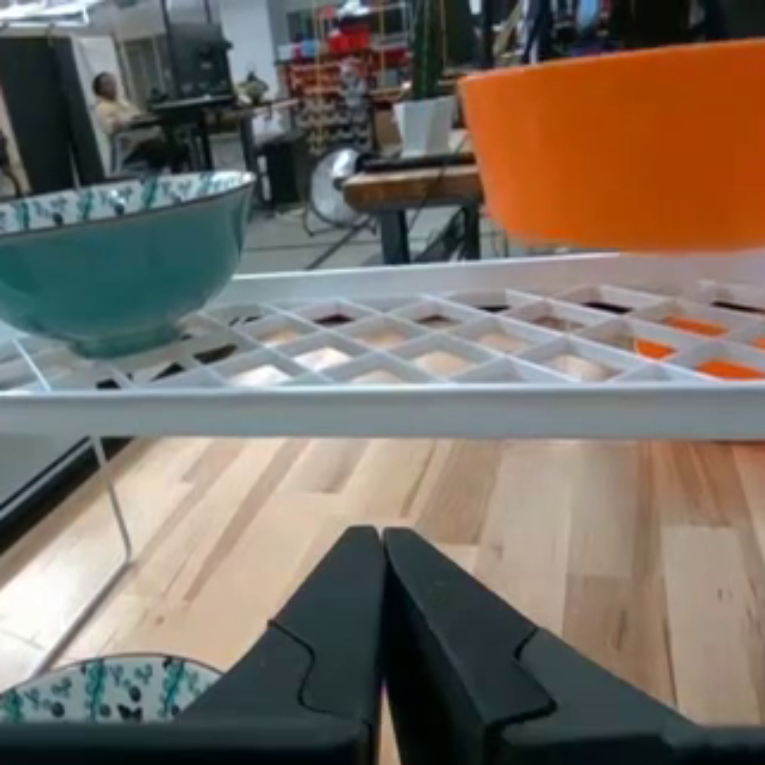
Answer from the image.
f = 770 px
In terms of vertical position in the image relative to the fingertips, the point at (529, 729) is further down.
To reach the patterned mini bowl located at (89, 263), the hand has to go left.
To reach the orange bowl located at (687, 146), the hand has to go right.
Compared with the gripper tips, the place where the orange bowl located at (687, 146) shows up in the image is higher.
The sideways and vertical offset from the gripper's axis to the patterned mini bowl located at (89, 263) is 8.8 centimetres left and 2.2 centimetres up.
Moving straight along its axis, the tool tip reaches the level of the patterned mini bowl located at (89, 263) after 16.4 centimetres.
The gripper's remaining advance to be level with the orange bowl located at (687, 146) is 9.5 centimetres.
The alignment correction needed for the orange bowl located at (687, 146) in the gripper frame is 7.5 centimetres right and 5.8 centimetres up.
